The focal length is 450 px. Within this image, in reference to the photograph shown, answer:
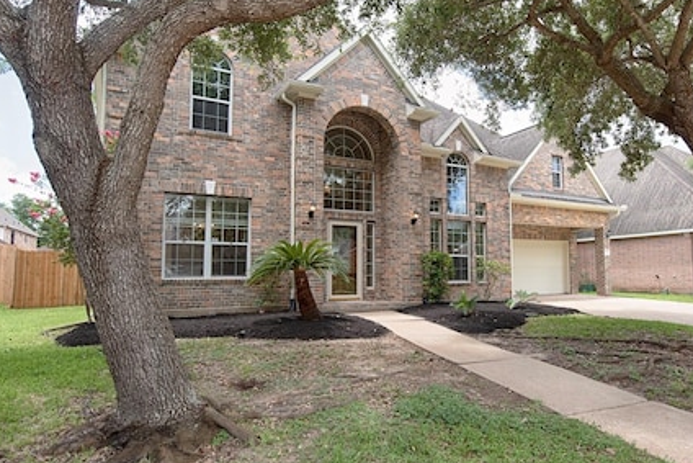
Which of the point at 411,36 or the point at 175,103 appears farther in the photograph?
the point at 175,103

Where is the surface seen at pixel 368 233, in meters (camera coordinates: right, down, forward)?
(0.67, 0.06, 12.35)

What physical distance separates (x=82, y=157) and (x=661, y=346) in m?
7.55

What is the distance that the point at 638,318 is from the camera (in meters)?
9.84

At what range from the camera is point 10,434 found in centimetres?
366

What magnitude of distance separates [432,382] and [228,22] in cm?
392

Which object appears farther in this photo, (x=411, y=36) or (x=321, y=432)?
(x=411, y=36)

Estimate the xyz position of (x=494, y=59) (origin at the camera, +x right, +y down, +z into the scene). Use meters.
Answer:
(2.90, -3.32, 8.57)

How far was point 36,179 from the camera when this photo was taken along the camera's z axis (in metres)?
9.42

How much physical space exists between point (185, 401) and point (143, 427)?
1.00 feet

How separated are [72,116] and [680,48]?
24.0 feet

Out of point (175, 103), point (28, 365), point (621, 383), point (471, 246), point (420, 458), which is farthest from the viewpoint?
point (471, 246)

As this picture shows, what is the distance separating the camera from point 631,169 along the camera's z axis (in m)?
9.78

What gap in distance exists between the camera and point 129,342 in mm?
3290

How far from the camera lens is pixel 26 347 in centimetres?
710

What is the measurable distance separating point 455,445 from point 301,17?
6.91 metres

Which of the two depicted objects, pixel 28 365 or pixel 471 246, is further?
pixel 471 246

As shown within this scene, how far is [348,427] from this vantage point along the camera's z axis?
3.47 metres

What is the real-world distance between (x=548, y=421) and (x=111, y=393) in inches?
160

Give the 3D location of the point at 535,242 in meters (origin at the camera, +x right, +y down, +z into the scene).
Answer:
(7.54, 0.46, 17.18)

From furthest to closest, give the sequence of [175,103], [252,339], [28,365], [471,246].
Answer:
[471,246] → [175,103] → [252,339] → [28,365]

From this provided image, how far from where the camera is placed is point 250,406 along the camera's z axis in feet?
13.5

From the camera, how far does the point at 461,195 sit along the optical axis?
1357 centimetres
